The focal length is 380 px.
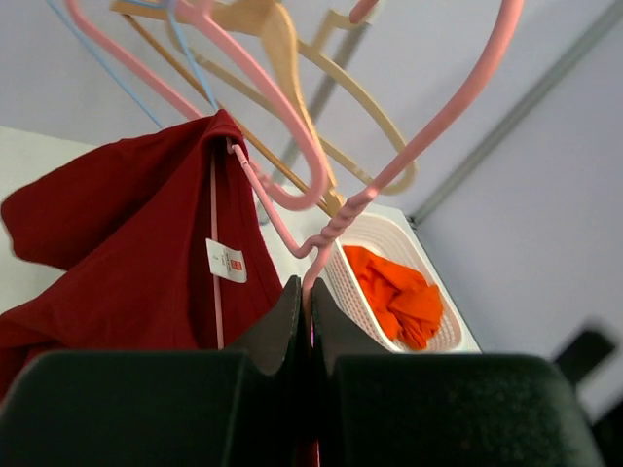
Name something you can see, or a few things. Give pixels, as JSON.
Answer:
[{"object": "thin pink hanger", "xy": [341, 219]}]

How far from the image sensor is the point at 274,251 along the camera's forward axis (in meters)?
0.78

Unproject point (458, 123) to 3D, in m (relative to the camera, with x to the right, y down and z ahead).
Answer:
(0.368, -0.287, 0.951)

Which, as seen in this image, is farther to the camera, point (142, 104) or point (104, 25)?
point (142, 104)

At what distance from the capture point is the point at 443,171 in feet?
3.56

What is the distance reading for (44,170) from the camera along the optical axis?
24.87 inches

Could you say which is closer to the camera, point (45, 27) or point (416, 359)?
point (416, 359)

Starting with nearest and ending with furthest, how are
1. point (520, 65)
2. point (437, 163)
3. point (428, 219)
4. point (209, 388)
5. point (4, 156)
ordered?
point (209, 388), point (4, 156), point (520, 65), point (437, 163), point (428, 219)

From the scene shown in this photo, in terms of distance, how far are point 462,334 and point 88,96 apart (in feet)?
2.70

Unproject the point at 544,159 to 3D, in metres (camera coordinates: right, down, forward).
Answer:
(0.559, -0.188, 0.907)

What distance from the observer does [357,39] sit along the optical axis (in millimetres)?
489

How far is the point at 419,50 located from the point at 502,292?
61.9 cm

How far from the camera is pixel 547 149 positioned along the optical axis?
90.5 cm

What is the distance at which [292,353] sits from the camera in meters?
0.08

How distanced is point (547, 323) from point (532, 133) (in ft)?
1.52

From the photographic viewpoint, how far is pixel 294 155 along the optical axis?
871mm

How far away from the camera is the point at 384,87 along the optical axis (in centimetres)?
80.6

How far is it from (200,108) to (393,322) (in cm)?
55.4
